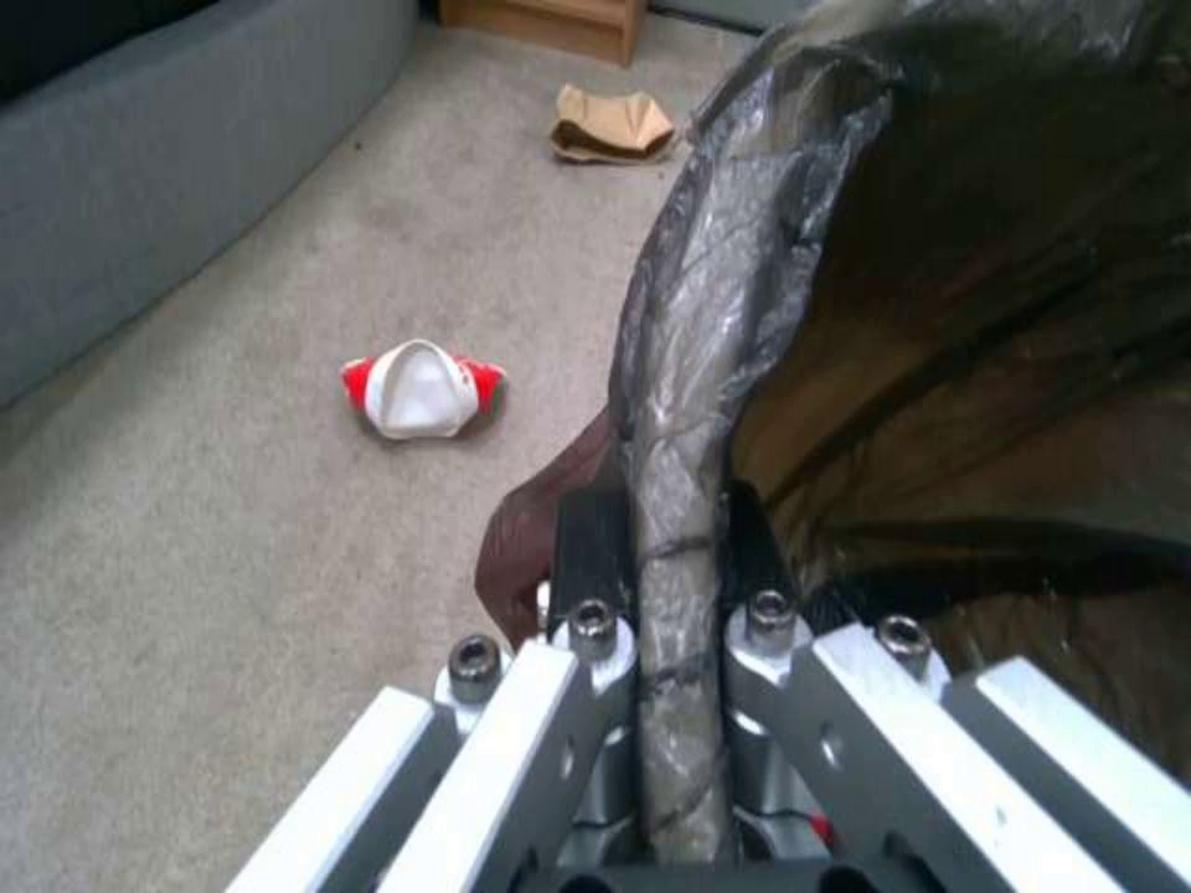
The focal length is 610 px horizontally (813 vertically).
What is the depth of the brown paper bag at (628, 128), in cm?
98.9
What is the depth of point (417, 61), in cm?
110.7
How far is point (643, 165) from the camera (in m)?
1.005
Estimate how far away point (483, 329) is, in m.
0.707
